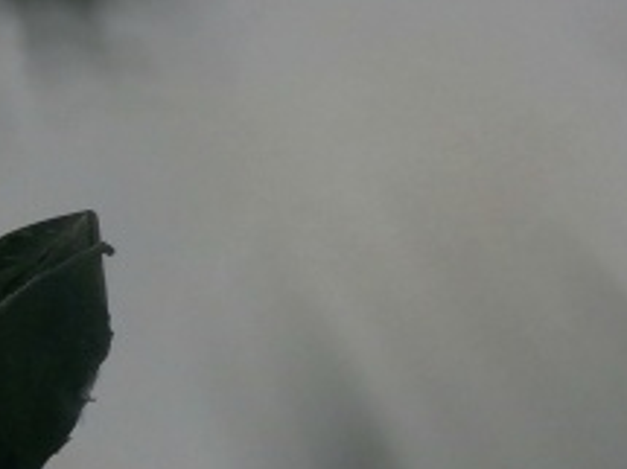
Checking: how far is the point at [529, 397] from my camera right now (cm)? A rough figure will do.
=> approx. 18 centimetres
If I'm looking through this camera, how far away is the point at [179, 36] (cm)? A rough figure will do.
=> approx. 31 centimetres
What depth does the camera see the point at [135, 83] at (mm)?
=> approx. 292 millimetres
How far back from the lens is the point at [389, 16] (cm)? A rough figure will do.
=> approx. 30 centimetres
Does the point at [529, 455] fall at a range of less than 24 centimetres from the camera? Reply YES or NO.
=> YES
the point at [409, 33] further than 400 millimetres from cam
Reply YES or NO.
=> NO
